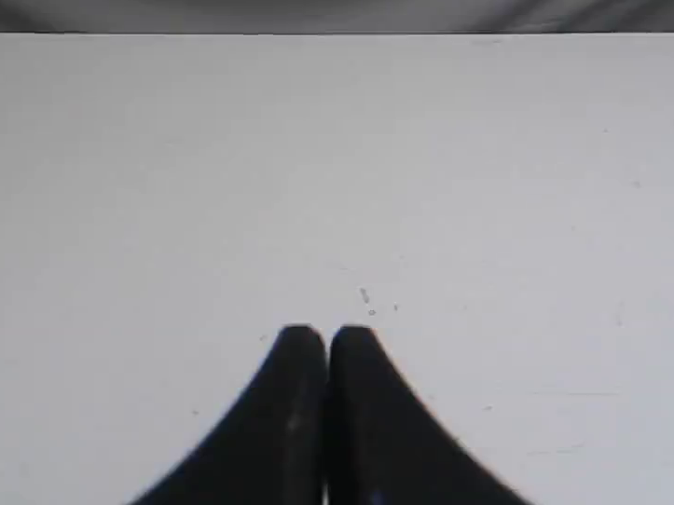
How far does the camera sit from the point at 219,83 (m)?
~0.611 m
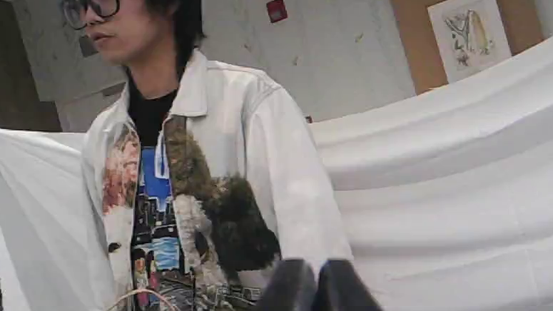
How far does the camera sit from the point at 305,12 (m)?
~4.460 m
